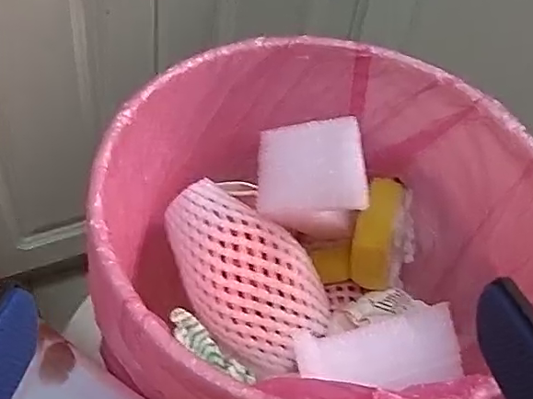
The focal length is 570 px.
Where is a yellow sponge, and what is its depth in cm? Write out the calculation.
Location: (379, 223)
Endpoints: (371, 288), (383, 179)
Size in pixels = sqrt((383 - 371)^2 + (288 - 179)^2) = 110 px
True size: about 7.2 cm
Depth = focal length * true size / size in pixels = 570 * 7.2 / 110 = 37.3 cm
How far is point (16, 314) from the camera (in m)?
0.096
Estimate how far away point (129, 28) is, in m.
0.633
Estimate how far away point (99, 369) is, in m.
0.248
